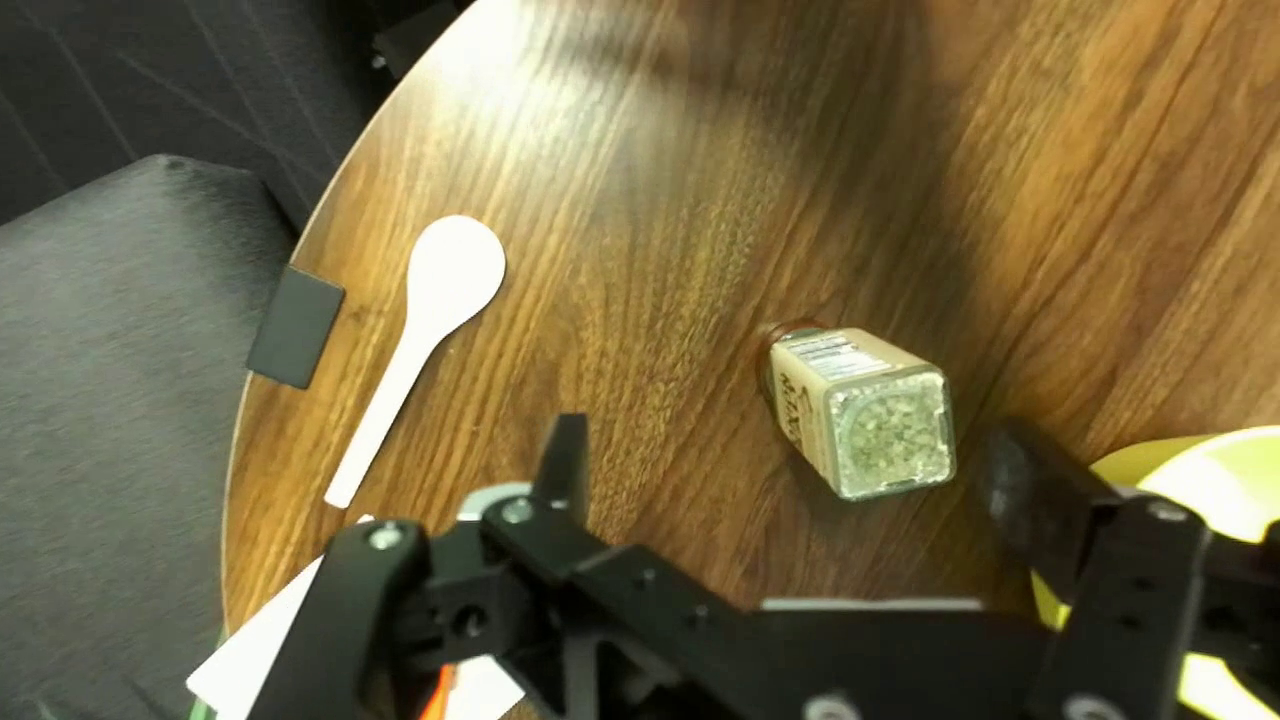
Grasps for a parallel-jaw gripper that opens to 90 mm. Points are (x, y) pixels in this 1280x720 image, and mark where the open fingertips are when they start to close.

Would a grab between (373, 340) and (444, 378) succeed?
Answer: Yes

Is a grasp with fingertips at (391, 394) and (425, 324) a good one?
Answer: No

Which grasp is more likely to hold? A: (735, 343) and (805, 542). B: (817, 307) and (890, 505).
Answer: B

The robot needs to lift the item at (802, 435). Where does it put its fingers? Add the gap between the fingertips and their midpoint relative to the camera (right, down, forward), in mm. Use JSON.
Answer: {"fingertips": [[857, 292], [869, 517]], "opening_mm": 89, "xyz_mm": [82, 17, 274]}

